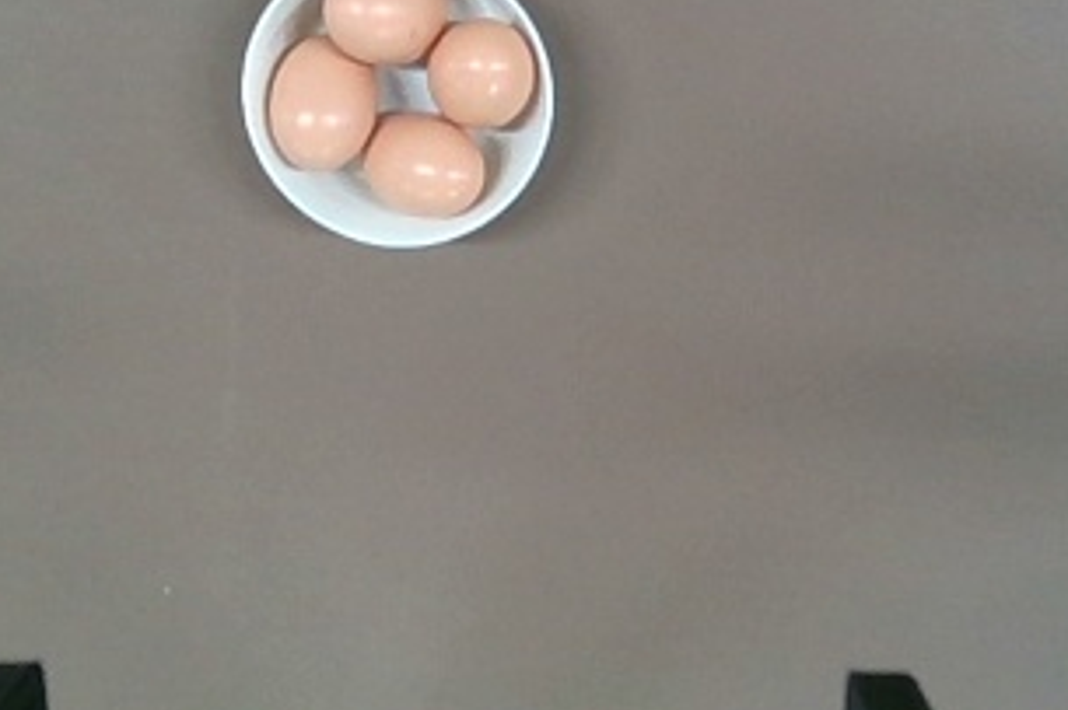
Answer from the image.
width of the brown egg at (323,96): 4.3cm
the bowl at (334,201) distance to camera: 54.2cm
